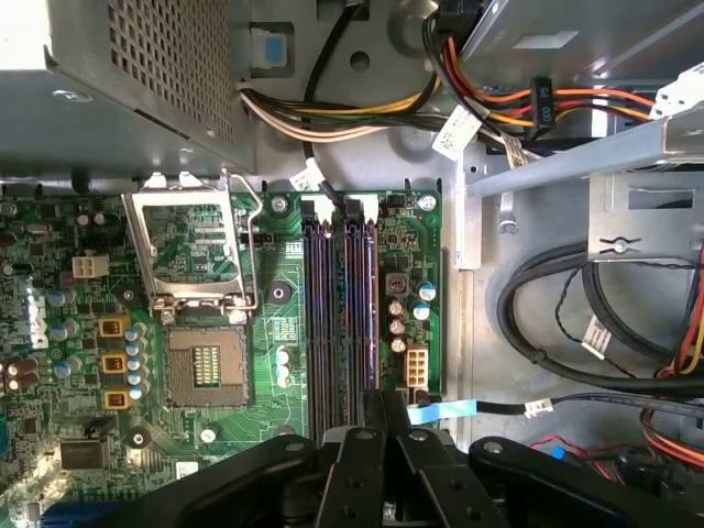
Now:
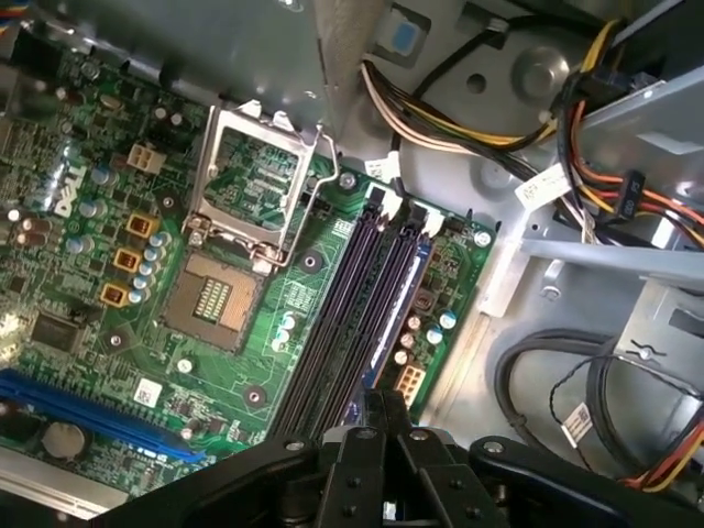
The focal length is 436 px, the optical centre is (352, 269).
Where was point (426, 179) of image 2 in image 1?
[352, 170]
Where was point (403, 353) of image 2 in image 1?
[398, 341]
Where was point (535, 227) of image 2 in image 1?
[473, 169]
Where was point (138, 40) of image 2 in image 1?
[28, 166]
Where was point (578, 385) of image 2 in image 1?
[580, 299]
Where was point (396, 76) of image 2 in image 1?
[282, 89]
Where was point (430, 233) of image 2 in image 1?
[373, 220]
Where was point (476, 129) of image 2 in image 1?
[378, 103]
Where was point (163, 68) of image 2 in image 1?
[72, 177]
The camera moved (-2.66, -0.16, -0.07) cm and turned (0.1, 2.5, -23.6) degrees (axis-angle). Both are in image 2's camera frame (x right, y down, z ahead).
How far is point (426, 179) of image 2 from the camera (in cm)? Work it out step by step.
Match in image 1: (352, 170)
Lens distortion: small
Without the rotation = (352, 170) rotated by (-0.1, -2.5, 23.6) degrees = (373, 175)
Disparity in x = 373 - 426 = -53 px
Pixels from centre = 373 - 352 = 21 px
Depth = (focal length · move right - pixels from centre · move ahead) / disparity = (436 · (-2.66) - 21 · (-0.07)) / (-53) = (-1159.76 - (-1.47)) / (-53) = -1158.29 / (-53) = 21.9 cm
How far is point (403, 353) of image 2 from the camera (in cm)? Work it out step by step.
Match in image 1: (398, 341)
Lens distortion: small
Without the rotation = (398, 341) rotated by (-0.1, -2.5, 23.6) degrees = (347, 350)
Disparity in x = 347 - 403 = -56 px
Pixels from centre = 347 - 352 = -5 px
Depth = (focal length · move right - pixels from centre · move ahead) / disparity = (436 · (-2.66) - (-5) · (-0.07)) / (-56) = (-1159.76 - 0.35) / (-56) = -1160.11 / (-56) = 20.7 cm
